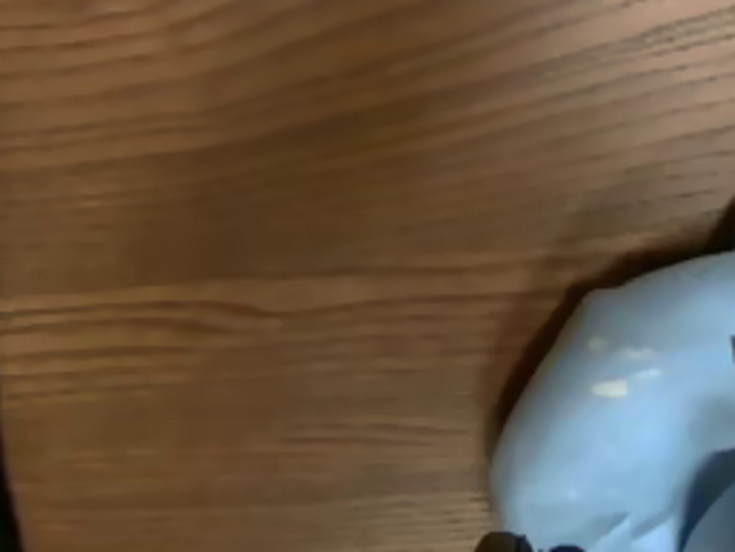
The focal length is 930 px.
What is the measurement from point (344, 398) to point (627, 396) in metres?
0.09

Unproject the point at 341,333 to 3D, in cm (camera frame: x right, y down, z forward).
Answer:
(-0.7, 1.8, 29.9)

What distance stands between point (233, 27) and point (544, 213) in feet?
0.34

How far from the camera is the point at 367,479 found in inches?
12.33

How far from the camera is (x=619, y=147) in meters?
0.26

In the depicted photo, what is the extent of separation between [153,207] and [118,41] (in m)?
0.05

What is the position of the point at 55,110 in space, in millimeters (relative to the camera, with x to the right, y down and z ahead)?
(-90, -50, 295)

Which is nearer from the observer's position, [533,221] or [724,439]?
[724,439]

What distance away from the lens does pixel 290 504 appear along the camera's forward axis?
321 mm

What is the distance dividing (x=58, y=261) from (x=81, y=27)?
73 mm

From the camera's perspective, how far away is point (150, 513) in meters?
0.33

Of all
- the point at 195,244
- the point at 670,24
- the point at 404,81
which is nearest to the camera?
the point at 670,24

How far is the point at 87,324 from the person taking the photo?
0.32 m

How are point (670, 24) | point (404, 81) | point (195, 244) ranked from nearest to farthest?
1. point (670, 24)
2. point (404, 81)
3. point (195, 244)

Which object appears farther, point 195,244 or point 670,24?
point 195,244

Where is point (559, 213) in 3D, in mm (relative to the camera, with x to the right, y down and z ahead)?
(58, -19, 274)

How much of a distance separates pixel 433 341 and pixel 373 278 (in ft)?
0.09

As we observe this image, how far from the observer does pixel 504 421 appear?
0.976 feet

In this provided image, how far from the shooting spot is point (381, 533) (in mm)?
319

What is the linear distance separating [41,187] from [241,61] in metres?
0.07

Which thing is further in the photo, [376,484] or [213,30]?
[376,484]

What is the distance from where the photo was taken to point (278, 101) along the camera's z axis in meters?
0.28

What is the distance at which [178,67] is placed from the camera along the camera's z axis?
284 mm
